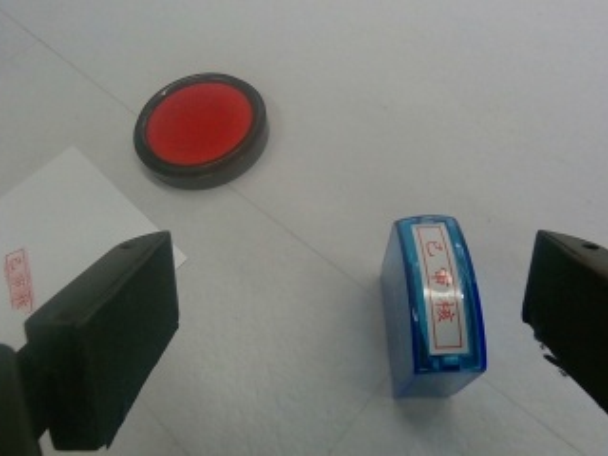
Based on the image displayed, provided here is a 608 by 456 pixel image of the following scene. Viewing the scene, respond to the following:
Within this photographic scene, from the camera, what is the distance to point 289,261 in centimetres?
18.4

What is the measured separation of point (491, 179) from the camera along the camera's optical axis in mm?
192

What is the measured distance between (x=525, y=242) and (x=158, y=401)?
165mm

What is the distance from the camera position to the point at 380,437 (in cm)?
14.8

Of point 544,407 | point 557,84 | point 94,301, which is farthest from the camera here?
point 557,84

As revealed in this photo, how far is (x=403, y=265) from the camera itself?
0.118 metres

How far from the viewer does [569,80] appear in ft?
0.701

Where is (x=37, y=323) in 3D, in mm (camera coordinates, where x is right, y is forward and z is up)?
(-40, 62, -14)

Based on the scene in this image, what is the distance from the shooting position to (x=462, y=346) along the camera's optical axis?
0.107 metres

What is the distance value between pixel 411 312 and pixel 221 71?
19.5 centimetres

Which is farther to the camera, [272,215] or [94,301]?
[272,215]

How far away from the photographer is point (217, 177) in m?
0.200

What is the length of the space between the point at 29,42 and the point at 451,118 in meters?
0.278

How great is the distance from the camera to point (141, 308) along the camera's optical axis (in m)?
0.081

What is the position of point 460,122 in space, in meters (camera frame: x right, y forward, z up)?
(0.080, 0.209, 0.054)

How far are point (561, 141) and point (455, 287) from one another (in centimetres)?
13.3

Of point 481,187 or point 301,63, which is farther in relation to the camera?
point 301,63

